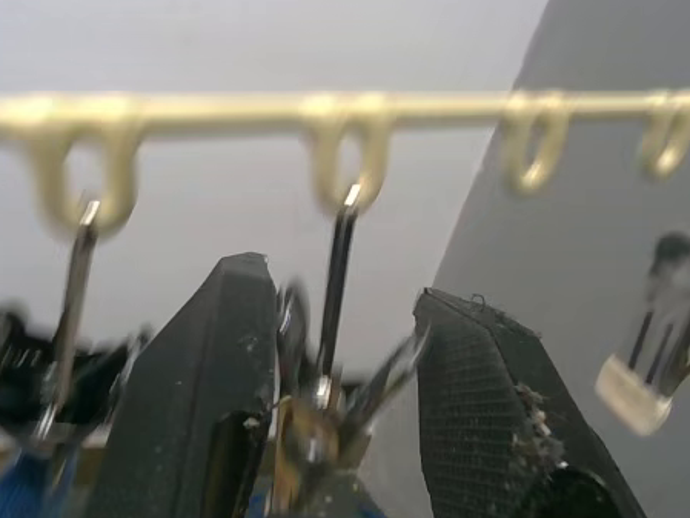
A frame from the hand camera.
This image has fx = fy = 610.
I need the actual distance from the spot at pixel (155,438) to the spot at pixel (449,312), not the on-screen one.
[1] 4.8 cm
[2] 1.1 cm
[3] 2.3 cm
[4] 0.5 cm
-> [1] 4.8 cm
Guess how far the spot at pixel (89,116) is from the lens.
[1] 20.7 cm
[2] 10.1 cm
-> [2] 10.1 cm
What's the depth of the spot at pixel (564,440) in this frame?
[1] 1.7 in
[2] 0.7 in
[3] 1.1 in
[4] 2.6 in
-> [4] 2.6 in
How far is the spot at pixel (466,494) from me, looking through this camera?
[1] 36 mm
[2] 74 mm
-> [2] 74 mm
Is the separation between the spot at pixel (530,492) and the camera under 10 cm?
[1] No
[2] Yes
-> [2] Yes
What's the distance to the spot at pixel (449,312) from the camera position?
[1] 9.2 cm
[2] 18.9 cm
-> [1] 9.2 cm
